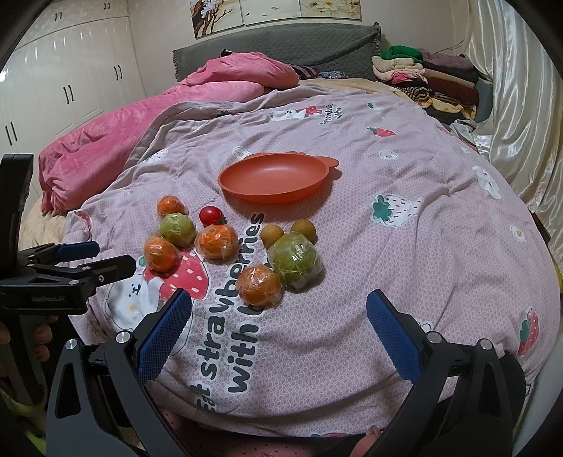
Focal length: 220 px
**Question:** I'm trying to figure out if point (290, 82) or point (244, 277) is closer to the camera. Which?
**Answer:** Point (244, 277).

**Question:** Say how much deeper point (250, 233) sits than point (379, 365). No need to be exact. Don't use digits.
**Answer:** One hundred seventeen millimetres.

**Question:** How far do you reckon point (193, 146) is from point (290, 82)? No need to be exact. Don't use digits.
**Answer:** Eight hundred eighty-four millimetres.

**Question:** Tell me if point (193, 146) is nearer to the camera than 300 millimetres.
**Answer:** Nope.

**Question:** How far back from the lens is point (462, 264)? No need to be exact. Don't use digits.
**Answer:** One hundred sixty-five millimetres.

